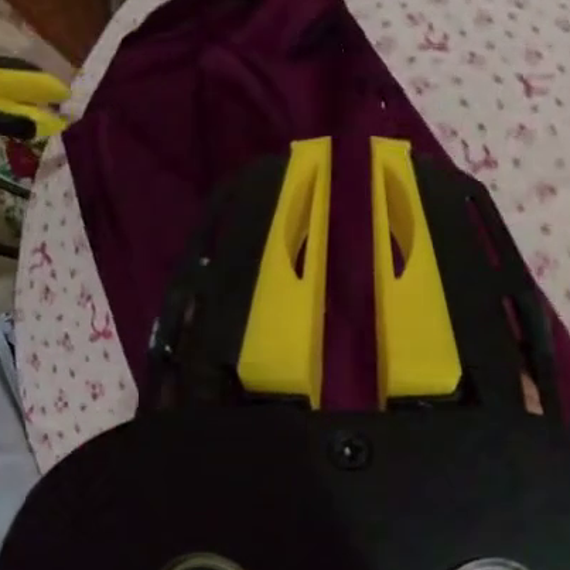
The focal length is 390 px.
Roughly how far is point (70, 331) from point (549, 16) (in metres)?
0.549

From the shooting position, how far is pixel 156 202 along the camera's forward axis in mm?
326

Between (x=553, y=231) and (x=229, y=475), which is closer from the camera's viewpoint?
(x=229, y=475)

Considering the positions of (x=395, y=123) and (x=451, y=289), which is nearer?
(x=451, y=289)

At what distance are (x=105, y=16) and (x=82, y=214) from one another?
67.48 inches

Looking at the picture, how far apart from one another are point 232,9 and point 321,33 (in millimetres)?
99

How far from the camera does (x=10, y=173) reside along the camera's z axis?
0.727 m

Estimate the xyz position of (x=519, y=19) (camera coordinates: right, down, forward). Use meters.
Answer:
(0.219, -0.234, 0.264)

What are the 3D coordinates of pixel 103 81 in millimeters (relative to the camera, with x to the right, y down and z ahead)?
(-198, -195, 356)

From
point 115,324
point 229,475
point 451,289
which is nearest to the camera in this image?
point 229,475

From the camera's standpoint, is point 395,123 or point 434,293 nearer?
point 434,293

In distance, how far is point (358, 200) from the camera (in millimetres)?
278

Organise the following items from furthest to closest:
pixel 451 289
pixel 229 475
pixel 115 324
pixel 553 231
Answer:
pixel 115 324
pixel 553 231
pixel 451 289
pixel 229 475

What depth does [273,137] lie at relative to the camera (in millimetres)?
294

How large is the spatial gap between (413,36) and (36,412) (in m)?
0.520

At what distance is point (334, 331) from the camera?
0.898ft

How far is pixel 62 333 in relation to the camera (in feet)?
1.193

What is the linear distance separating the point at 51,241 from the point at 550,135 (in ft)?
1.567

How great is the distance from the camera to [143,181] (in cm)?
33.1

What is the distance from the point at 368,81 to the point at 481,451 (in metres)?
0.301

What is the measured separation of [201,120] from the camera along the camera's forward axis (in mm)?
316

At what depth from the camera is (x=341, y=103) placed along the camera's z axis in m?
0.288

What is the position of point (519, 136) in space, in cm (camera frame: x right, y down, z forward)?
(18.8, -10.9, 26.4)
